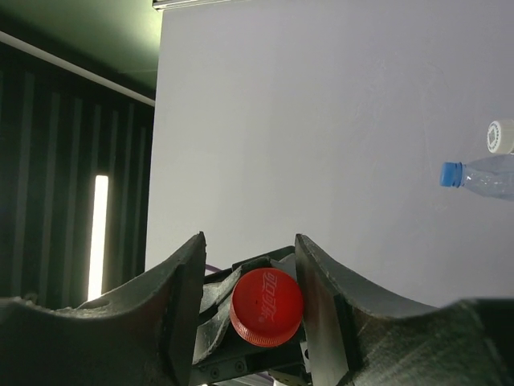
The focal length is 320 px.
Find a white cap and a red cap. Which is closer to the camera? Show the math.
White cap: at (501, 136), depth: about 26.9 cm
Red cap: at (267, 306), depth: about 12.0 cm
Compare the depths: 12.0 < 26.9
Closer to the camera: red cap
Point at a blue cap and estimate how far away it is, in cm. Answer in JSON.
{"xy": [451, 174], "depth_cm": 39.5}
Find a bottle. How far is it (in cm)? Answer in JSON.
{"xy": [486, 176], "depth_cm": 38.2}
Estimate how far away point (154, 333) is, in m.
0.07
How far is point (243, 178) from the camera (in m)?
0.83
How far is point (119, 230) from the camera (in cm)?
216.8
